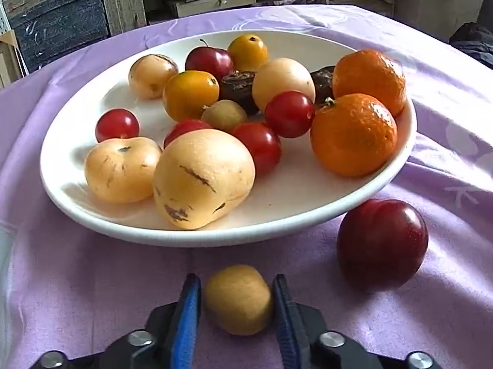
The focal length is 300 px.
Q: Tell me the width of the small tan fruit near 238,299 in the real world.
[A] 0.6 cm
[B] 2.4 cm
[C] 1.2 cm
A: B
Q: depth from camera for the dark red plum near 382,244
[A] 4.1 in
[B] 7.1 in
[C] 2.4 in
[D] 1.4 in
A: A
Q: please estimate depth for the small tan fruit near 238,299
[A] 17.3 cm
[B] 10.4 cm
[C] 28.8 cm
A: B
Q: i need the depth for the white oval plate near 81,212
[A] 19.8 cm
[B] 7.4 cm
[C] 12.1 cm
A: C
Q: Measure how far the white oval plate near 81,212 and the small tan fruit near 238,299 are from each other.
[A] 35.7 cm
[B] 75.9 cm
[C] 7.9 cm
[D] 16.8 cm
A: C
